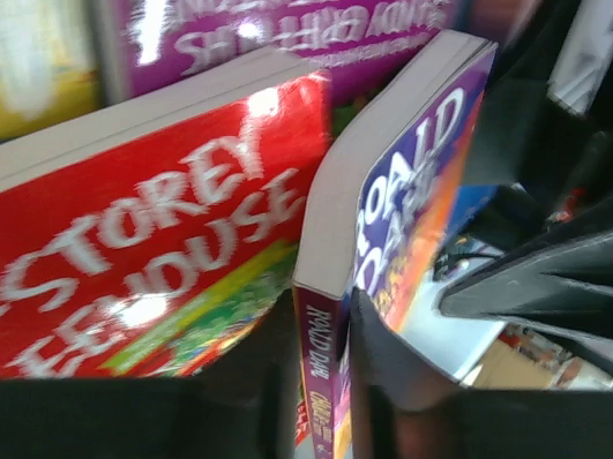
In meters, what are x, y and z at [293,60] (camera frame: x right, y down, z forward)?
(-0.003, -0.043, 0.117)

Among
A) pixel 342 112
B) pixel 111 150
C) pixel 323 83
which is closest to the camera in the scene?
pixel 111 150

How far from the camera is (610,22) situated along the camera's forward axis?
54.0 centimetres

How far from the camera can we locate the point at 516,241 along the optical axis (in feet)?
1.314

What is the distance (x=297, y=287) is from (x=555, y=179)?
17.1cm

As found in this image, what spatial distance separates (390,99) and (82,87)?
89 mm

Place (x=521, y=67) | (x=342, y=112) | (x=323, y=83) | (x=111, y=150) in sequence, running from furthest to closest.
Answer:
(x=521, y=67) > (x=342, y=112) > (x=323, y=83) > (x=111, y=150)

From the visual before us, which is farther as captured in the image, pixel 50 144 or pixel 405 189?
pixel 405 189

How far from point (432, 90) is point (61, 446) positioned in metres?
0.145

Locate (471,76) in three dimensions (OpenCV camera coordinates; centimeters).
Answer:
(6.1, -5.7, 16.6)

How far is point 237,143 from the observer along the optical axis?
0.359 feet

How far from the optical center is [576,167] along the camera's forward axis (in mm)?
208

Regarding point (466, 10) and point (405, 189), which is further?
point (466, 10)

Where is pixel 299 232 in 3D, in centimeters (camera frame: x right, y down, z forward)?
(-0.2, 0.1, 14.0)

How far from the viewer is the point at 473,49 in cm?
16.3

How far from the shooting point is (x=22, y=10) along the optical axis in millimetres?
91

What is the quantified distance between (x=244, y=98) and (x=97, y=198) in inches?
1.53

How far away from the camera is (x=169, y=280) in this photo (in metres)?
0.119

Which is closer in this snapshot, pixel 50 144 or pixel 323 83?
pixel 50 144

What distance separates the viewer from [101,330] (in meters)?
0.114

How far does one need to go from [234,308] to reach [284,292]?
0.016 m

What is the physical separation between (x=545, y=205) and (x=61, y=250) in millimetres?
222

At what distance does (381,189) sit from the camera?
13.7 cm
